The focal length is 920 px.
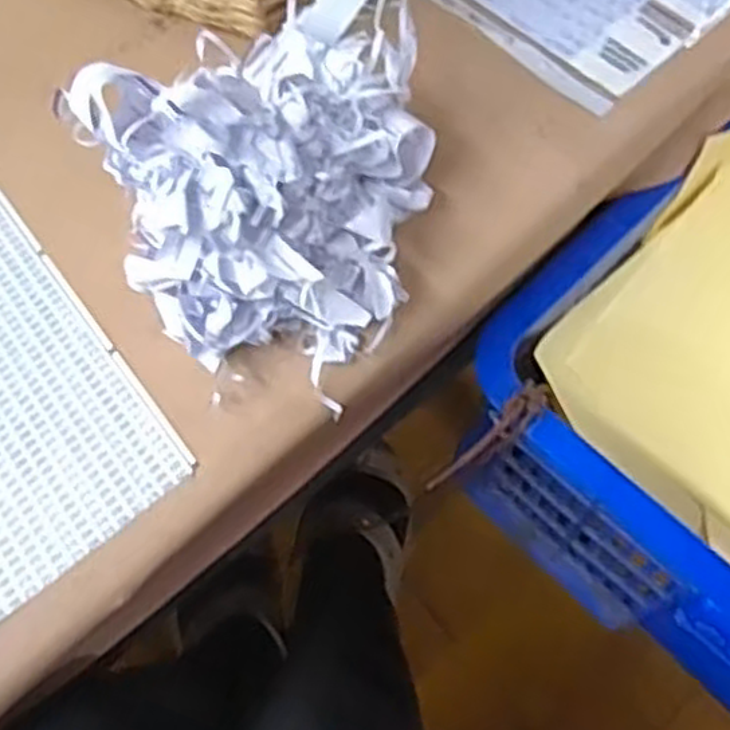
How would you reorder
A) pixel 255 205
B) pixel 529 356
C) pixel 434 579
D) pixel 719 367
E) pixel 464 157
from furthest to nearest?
pixel 434 579, pixel 719 367, pixel 529 356, pixel 464 157, pixel 255 205

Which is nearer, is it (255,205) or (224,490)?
(255,205)

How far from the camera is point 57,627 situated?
380 mm

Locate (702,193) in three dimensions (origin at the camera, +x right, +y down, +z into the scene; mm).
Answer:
(214, -110, 580)

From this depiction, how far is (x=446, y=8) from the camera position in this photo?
0.489 metres

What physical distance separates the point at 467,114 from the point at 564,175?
0.199ft

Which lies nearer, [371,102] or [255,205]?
[255,205]

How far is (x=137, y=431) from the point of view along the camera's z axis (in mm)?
406

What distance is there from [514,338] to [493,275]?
6.1 cm

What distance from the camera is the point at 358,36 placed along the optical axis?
38.4 cm

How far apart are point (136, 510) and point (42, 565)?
42 mm

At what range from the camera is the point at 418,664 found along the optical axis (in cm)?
107.1

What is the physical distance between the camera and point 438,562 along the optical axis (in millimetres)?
1033

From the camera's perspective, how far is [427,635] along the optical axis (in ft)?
3.520

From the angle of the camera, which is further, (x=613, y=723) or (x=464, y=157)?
(x=613, y=723)

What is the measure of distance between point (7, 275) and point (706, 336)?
41.5 cm

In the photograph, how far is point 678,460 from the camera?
57.5 cm

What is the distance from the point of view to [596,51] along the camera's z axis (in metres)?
0.474

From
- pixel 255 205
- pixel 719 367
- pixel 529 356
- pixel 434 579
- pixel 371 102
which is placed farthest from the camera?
pixel 434 579

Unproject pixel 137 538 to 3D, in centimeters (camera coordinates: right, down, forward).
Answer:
(-9.4, 7.0, 39.0)

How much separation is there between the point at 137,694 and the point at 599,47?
1.298 feet

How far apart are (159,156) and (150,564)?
6.61 inches

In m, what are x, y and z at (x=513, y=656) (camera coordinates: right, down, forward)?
(0.162, 0.314, 1.080)
